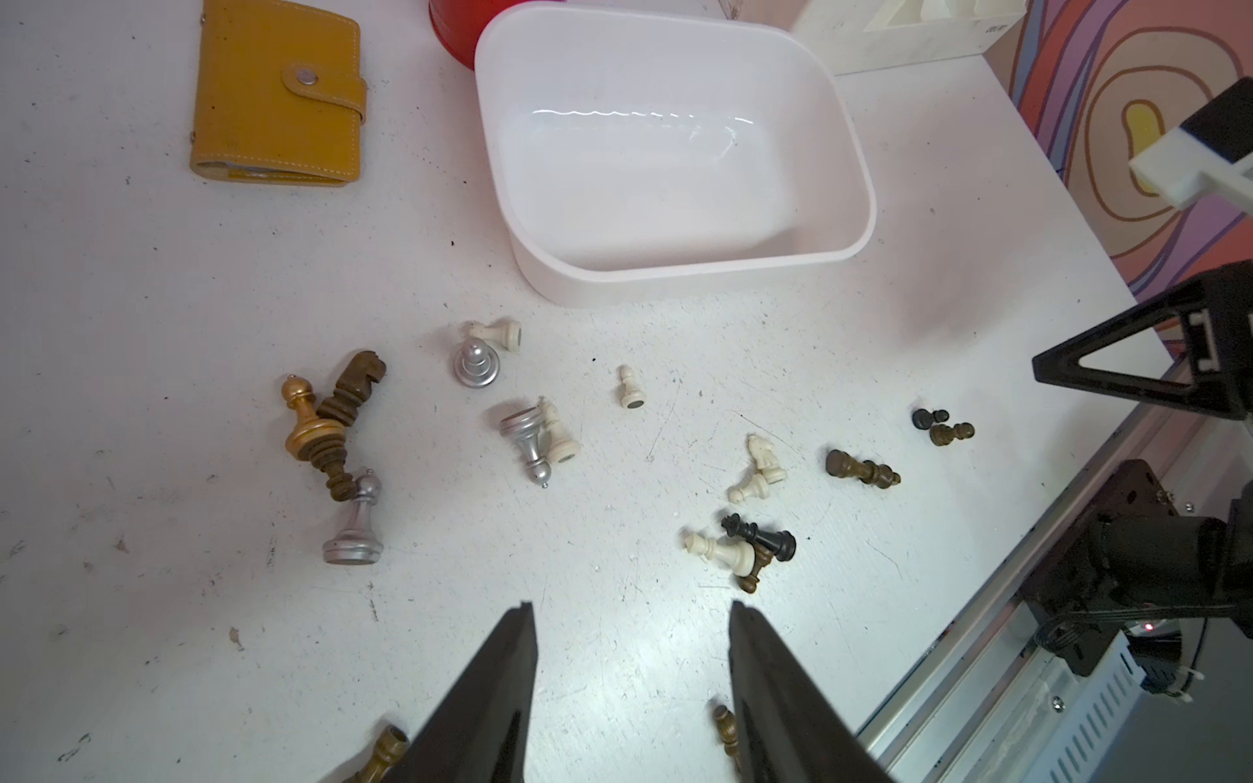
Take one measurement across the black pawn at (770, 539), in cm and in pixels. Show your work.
Actual size ~ 4.6 cm
Edge pixels: (726, 517), (795, 551)
Apparent size = sqrt((795 - 726)**2 + (551 - 517)**2) = 77 px
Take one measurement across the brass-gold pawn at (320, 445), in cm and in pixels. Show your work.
Actual size ~ 5.7 cm
Edge pixels: (283, 398), (355, 488)
Apparent size = sqrt((355 - 283)**2 + (488 - 398)**2) = 115 px
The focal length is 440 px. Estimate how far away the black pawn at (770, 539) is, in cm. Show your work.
Distance = focal length * actual size / apparent size = 440 * 4.6 / 77 = 26.3 cm
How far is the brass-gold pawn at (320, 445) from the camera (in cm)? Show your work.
Distance = focal length * actual size / apparent size = 440 * 5.7 / 115 = 21.8 cm
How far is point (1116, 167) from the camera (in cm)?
47.8
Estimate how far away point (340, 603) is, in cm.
21.3
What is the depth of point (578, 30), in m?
0.272
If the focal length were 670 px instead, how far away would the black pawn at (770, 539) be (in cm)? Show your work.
Distance = focal length * actual size / apparent size = 670 * 4.6 / 77 = 40.0 cm
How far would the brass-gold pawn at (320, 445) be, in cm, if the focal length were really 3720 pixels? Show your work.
Distance = focal length * actual size / apparent size = 3720 * 5.7 / 115 = 184.4 cm
